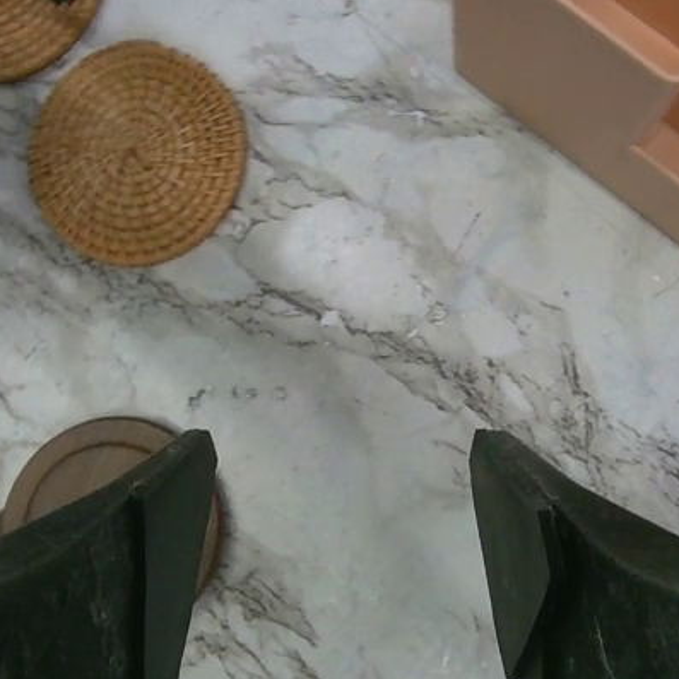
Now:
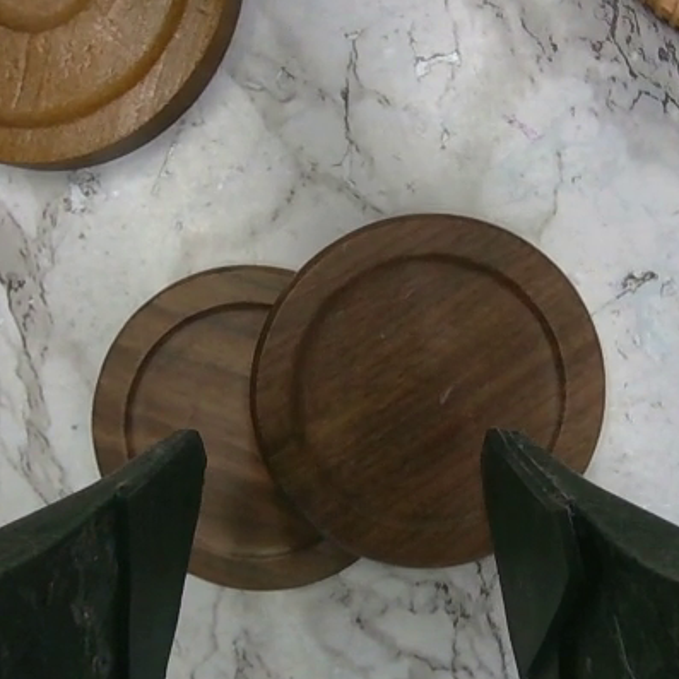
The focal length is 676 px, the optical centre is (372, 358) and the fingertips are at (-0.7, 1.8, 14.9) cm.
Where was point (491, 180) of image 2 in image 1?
[94, 394]
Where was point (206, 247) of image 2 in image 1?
out of view
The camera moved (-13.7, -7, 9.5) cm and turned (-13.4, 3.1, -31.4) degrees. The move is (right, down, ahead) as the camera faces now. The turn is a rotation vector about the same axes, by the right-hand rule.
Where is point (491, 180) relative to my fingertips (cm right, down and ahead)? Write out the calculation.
In image 1: (94, 394)
Lens distortion: small
Without the rotation = (94, 394) rotated by (13.4, -3.1, 31.4) degrees = (107, 69)
Shift in x = 107 − 491 = -384 px
Pixels from centre = 107 − 372 = -265 px
Depth = (focal length × move right − pixels from centre × move ahead) ÷ shift = (676 × (-13.7) − (-265) × 9.5) ÷ (-384) = (-9261.2 − (-2517.5)) ÷ (-384) = -6743.7 ÷ (-384) = 17.6 cm
Right of the camera = (x − centre x) × depth ÷ focal length = (491 − 372) × 17.6 ÷ 676 = 3.1 cm
Down from the camera = (y − centre y) × depth ÷ focal length = (180 − 358) × 17.6 ÷ 676 = -4.6 cm
From the fingertips = (right, down, depth) − fingertips = (3.1, -4.6, 17.6) − (-0.7, 1.8, 14.9) = (3.8, -6.4, 2.7) cm
If I closed now, would that point be between the fingertips? no
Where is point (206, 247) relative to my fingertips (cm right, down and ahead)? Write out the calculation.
In image 1: out of view, so can't triangulate
Depth by eye ≈ 18.3 cm
Right of the camera = (x − centre x) × depth ÷ focal length = (206 − 372) × 18.3 ÷ 676 = -4.5 cm
Down from the camera = (y − centre y) × depth ÷ focal length = (247 − 358) × 18.3 ÷ 676 = -3.0 cm
From the fingertips = (right, down, depth) − fingertips = (-4.5, -3.0, 18.3) − (-0.7, 1.8, 14.9) = (-3.8, -4.8, 3.4) cm
If I closed now, would that point be between the fingertips? no
